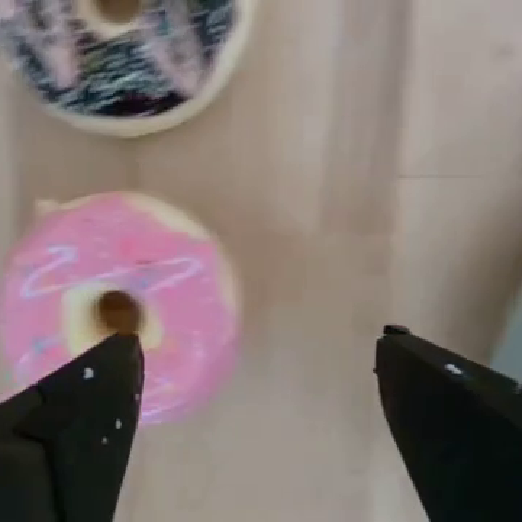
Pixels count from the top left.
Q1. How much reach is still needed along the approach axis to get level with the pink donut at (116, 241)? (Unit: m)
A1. 0.049 m.

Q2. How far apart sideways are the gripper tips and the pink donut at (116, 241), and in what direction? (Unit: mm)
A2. Left 43 mm.

